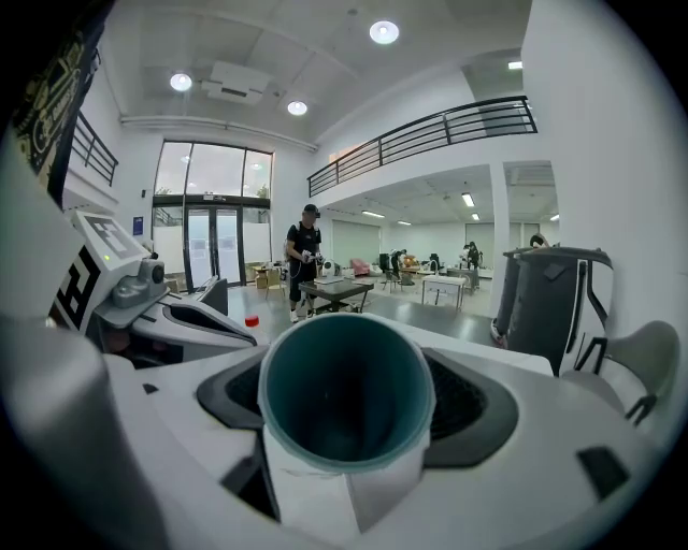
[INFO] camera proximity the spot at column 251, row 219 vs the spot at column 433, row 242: the spot at column 251, row 219
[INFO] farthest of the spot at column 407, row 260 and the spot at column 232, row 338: the spot at column 407, row 260
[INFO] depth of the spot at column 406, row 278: 5.23 meters
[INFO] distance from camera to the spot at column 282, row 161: 4.59 meters
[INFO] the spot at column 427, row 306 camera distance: 2.92 meters
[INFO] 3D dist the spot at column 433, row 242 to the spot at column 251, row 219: 6.50 meters
